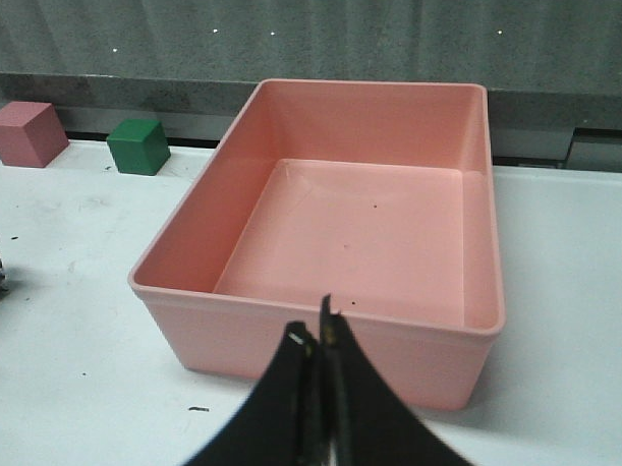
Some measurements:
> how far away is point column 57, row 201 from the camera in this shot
58.4cm
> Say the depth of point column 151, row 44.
68.6cm
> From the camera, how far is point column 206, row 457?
6.7cm
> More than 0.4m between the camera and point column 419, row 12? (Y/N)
Y
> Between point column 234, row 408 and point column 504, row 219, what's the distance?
32.0cm
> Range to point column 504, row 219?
50.9cm
